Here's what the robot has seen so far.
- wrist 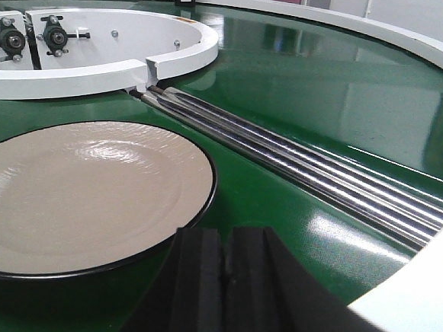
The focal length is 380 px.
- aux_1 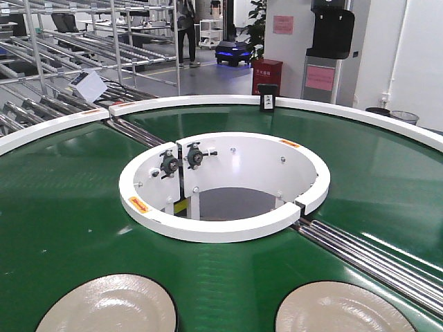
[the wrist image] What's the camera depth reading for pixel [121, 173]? 37.0 cm
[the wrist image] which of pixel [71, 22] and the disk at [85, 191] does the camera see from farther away pixel [71, 22]
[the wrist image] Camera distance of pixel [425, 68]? 83.1 cm
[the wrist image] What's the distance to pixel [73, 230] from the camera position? 30.0 cm
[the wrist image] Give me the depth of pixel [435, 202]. 40.2 cm
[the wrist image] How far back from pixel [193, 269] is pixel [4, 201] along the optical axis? 22.4 cm
